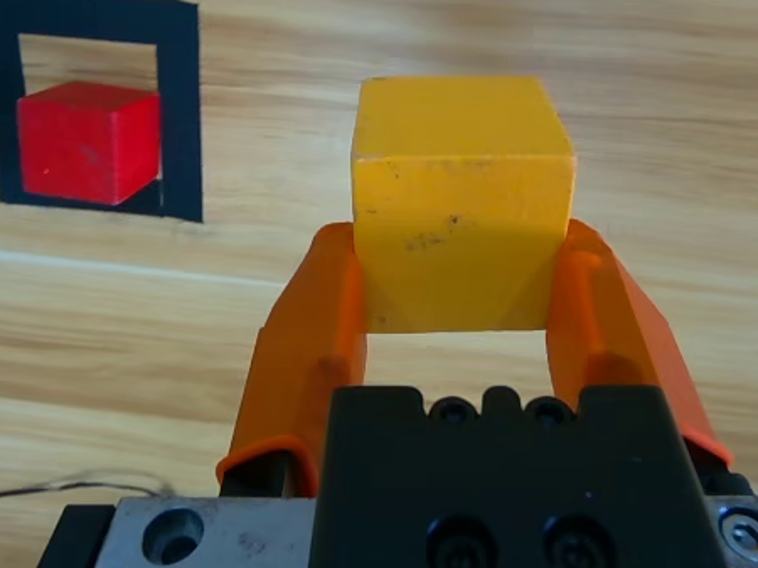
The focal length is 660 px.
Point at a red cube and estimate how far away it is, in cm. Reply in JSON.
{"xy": [88, 140], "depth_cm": 26.3}
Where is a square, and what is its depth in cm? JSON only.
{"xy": [176, 108], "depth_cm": 29.6}
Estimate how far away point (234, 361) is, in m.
0.343
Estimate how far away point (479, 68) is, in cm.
28.3
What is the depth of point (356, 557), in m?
0.063
